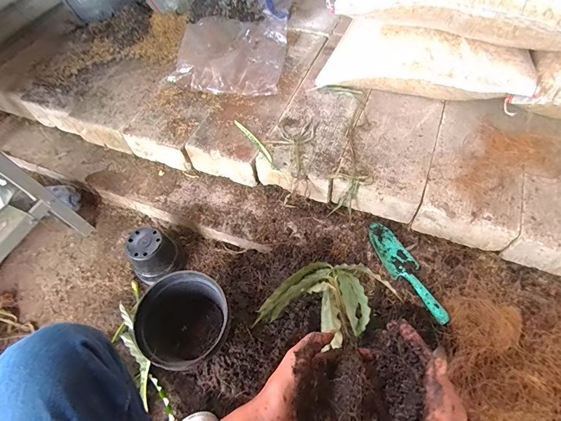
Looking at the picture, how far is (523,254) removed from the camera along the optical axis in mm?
704

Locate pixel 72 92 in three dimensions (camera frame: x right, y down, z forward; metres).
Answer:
(-0.665, -0.378, 1.081)

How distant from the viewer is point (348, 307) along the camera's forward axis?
1.875ft

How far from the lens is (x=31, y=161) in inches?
41.60

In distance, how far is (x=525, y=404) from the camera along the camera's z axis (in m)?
0.54

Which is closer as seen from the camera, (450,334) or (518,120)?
(450,334)

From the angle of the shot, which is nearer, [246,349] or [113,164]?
[246,349]

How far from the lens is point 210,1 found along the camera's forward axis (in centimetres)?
115.9

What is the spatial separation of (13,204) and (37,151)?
1.151 feet

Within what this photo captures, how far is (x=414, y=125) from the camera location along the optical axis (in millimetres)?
866

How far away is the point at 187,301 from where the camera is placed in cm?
71.1

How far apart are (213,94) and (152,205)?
1.216ft

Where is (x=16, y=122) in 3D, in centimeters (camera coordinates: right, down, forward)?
(-88.5, -29.5, 113.5)

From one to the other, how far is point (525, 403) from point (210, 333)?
59.0cm

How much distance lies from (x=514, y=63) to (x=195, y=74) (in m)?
0.84

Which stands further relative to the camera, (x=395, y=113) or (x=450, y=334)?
(x=395, y=113)

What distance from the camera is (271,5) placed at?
1221mm

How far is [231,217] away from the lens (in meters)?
0.89

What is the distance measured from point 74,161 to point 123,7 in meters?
0.64

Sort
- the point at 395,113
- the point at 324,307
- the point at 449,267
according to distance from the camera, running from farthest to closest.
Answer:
the point at 395,113 > the point at 449,267 > the point at 324,307

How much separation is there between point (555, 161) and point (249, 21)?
1039 mm

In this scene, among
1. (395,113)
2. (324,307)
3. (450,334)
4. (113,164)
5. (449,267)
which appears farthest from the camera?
(113,164)

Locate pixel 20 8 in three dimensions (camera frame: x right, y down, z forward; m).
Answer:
(-0.943, -0.732, 1.227)
